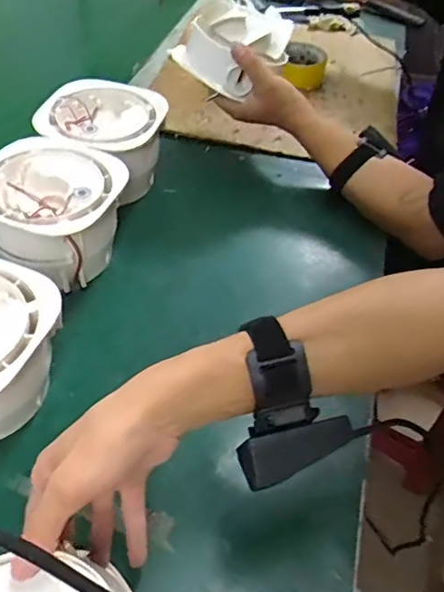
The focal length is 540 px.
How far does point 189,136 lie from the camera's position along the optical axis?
77.5cm

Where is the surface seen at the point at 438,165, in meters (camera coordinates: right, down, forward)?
(0.319, -0.193, 0.781)

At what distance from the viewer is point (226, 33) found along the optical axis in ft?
2.25

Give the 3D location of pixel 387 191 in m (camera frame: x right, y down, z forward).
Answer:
(0.195, -0.123, 0.627)

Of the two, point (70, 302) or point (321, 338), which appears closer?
point (321, 338)

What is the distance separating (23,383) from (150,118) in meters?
0.37

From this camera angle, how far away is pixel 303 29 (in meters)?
1.14

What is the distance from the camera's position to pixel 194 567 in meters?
0.41

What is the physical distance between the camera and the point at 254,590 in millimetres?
401

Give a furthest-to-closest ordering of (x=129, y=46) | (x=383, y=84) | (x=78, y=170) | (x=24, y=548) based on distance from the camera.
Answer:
1. (x=129, y=46)
2. (x=383, y=84)
3. (x=78, y=170)
4. (x=24, y=548)

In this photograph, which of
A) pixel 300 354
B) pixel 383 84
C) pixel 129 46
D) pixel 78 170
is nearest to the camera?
pixel 300 354

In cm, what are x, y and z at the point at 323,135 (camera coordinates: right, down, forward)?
(12.8, -20.1, 66.3)

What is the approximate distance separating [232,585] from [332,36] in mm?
1052

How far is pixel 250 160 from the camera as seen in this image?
0.77 meters

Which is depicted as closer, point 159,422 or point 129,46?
point 159,422

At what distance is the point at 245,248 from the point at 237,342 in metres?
0.34

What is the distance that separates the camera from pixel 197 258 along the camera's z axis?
63.8cm

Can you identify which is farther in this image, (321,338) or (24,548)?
(321,338)

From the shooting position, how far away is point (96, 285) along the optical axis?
58.2 centimetres

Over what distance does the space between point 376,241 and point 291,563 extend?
399 mm

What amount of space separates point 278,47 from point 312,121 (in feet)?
0.34

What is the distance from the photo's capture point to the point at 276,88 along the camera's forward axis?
24.59 inches

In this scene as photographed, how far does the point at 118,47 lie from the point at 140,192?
1069 mm
